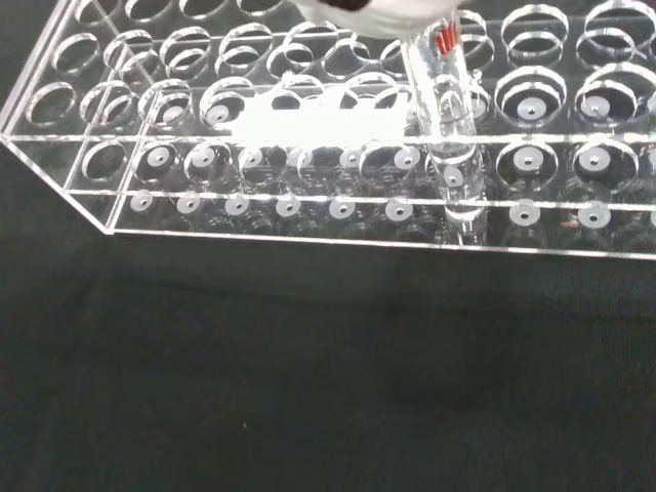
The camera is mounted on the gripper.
Operator: the camera and the surface at 147,273 more than 390 millimeters apart? Return a boolean.
Robot: False
Operator: How far from the camera would you say the surface at 543,272 is? Reply in plain English.
Robot: From the viewpoint of this photo, the surface at 543,272 is 227 millimeters away.
Operator: Estimate how far from the lens the surface at 191,334 is. Reply in plain English.
Robot: The surface at 191,334 has a depth from the camera of 249 millimeters.
Operator: need distance the surface at 25,227 to the surface at 147,273
Reply in plain English.
Robot: The distance separating the surface at 25,227 and the surface at 147,273 is roughly 74 millimeters.
Operator: If you measured straight from the surface at 543,272 to the surface at 191,334 with a ruler, what would you get? Reply in plain English.
Robot: The surface at 543,272 and the surface at 191,334 sit about 137 millimeters from each other.
Operator: Depth reading at the surface at 522,333? Reply in plain English.
Robot: In camera coordinates, the surface at 522,333 has a depth of 219 millimeters.
Operator: which of the surface at 287,391 and the surface at 25,227 does the camera see from farther away
Reply in plain English.
Robot: Between the surface at 25,227 and the surface at 287,391, the one that lies farther from the camera is the surface at 25,227.
Operator: Depth of the surface at 638,264 from the viewer? Reply in plain English.
Robot: The range from the camera to the surface at 638,264 is 221 millimeters.
